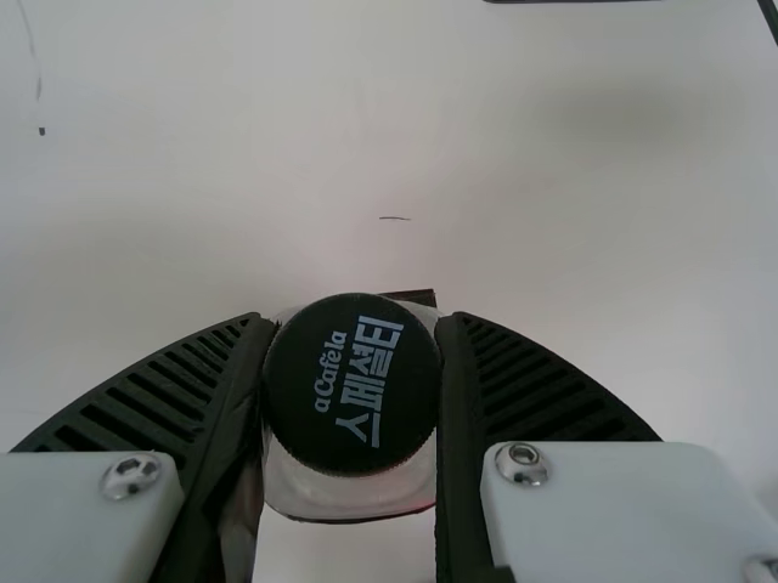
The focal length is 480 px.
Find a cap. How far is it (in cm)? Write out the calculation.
Location: (350, 380)
Opposite edges: (352, 295), (352, 474)
Apparent span = 474 - 295 = 179 px
True span ≈ 3.8 cm
Depth = focal length · true span / apparent span = 480 · 3.8 / 179 = 10.2 cm
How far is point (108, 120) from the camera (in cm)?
34.7
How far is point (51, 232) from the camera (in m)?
0.319
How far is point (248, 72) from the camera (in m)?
0.375
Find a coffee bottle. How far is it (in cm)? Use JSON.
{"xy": [354, 407], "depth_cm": 9.8}
